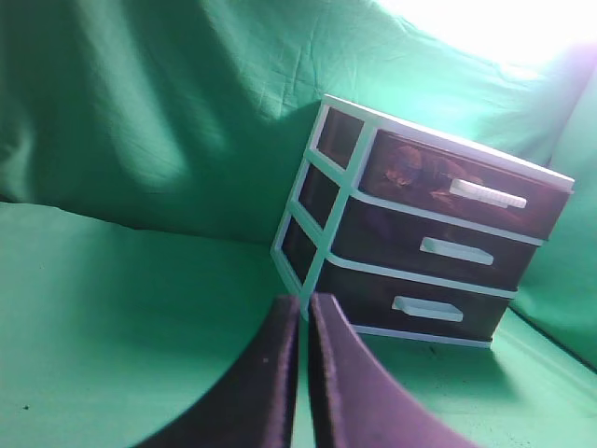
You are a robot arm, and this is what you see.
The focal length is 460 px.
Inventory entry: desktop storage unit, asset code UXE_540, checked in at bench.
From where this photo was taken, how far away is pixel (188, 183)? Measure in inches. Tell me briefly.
About 29 inches.
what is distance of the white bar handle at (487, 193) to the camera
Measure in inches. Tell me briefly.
Approximately 24 inches.
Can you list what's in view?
a dark drawer unit with pale trim, green surface and backdrop, gripper fingers
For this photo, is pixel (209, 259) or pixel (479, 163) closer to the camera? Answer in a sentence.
It's pixel (479, 163).
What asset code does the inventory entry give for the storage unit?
The entry gives the asset code as UXE_540.
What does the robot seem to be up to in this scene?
It may be about to open or close a drawer, though the photo alone doesn't make that certain.
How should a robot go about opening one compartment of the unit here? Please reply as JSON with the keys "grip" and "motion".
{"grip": "take hold of the handle on the front", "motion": "pull gently straight outward, without tipping the unit"}
